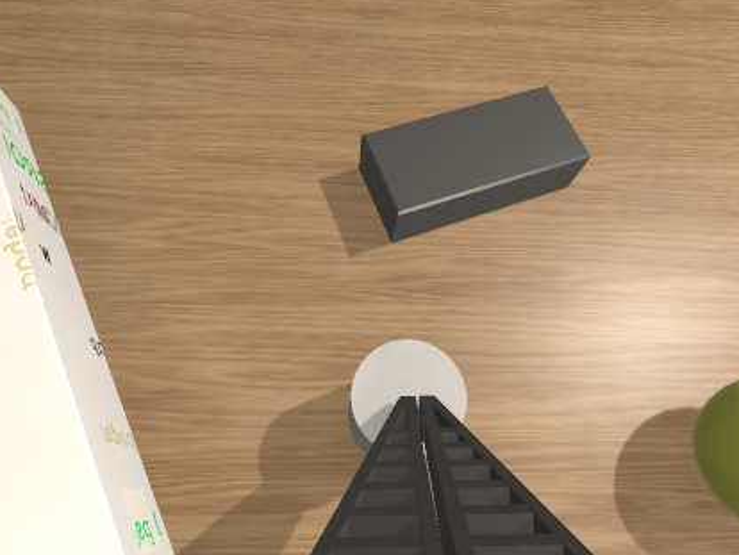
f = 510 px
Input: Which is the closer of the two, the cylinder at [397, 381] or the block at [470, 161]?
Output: The cylinder.
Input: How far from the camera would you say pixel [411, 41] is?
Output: 287 millimetres.
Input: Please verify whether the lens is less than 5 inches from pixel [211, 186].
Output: No.
